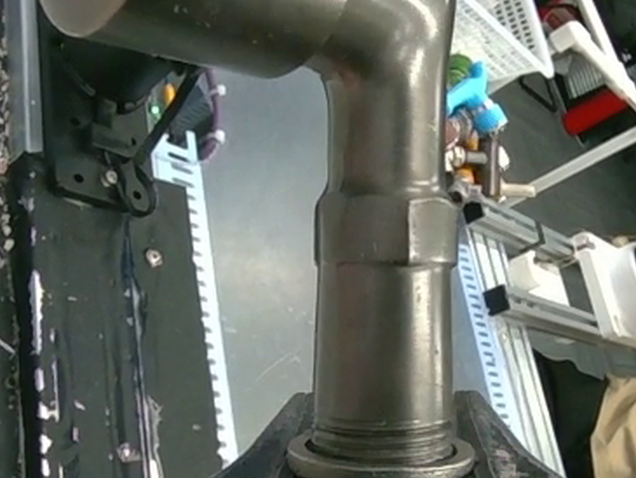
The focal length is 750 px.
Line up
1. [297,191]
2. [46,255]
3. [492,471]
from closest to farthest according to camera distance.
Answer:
[492,471] → [46,255] → [297,191]

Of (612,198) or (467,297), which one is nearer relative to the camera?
(467,297)

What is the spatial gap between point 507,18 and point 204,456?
807mm

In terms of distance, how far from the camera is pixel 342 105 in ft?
0.343

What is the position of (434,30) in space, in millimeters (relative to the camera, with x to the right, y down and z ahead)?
(16, -28, 103)

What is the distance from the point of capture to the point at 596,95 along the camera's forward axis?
4224mm

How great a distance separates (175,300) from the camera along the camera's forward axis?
48.8cm

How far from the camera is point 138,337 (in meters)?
0.456

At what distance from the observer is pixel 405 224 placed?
0.099 m

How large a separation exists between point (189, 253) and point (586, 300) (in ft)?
2.171

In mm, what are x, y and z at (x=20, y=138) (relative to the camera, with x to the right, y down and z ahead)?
(-173, -57, 467)

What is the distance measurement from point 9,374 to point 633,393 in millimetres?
879

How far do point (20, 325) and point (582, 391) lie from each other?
79.3 centimetres

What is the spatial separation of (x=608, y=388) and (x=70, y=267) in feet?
2.747

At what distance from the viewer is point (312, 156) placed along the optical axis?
26.53 inches

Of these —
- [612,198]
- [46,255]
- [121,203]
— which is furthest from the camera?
[612,198]

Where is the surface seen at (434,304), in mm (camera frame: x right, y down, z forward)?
(16, 9, 100)

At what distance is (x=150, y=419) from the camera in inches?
17.21

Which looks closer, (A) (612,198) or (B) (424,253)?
(B) (424,253)

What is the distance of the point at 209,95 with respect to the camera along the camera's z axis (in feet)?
1.958

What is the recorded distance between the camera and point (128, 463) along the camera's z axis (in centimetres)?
41.7

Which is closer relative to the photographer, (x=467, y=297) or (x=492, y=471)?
(x=492, y=471)

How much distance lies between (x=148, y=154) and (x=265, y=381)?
6.68 inches
